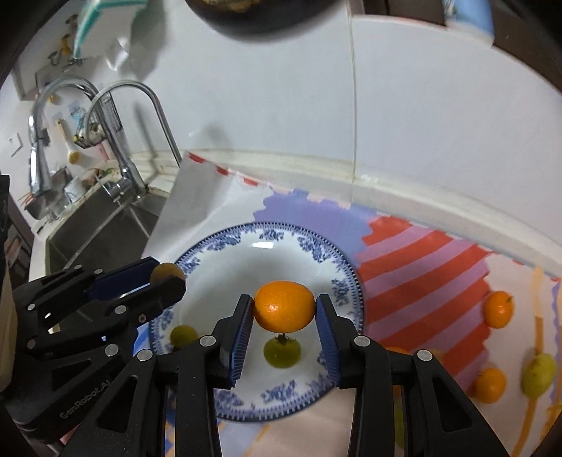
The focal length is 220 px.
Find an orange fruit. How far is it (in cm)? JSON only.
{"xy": [283, 305], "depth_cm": 11.2}
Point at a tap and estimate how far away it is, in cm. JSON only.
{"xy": [119, 187], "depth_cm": 39.5}
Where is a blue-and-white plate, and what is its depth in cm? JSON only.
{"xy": [233, 262], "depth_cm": 24.2}
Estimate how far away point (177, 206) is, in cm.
28.3
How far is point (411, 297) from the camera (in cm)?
18.5
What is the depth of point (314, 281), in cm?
21.1
